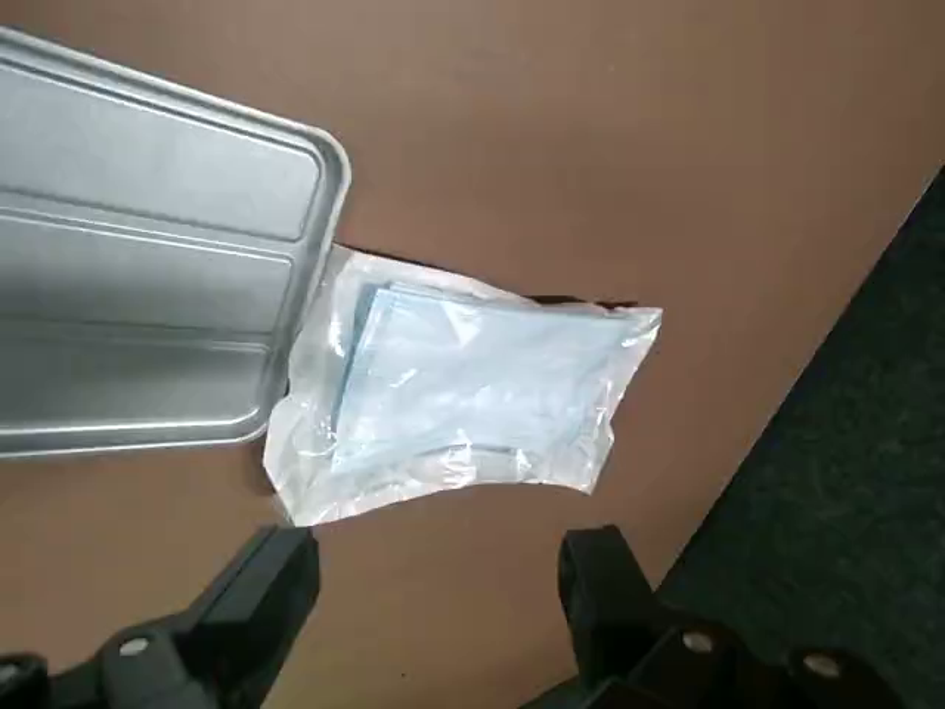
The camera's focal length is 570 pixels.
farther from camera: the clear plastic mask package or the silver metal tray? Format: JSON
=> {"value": "clear plastic mask package"}
